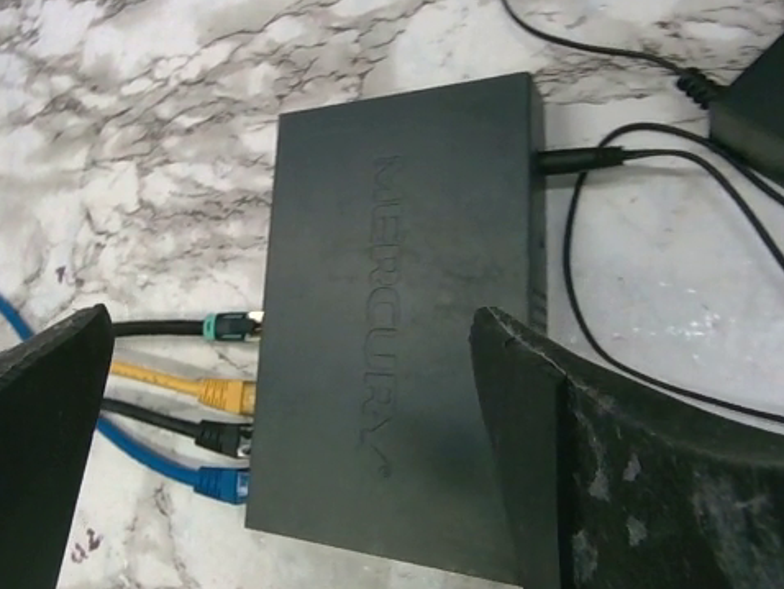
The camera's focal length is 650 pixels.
(1) Looking at this frame, should the TCP go left to align with the small black power adapter near column 773, row 118? Answer yes or no.
Solution: no
(2) gripper pushed 10 cm where it points... still short of the small black power adapter near column 773, row 118? Answer yes or no.
Solution: no
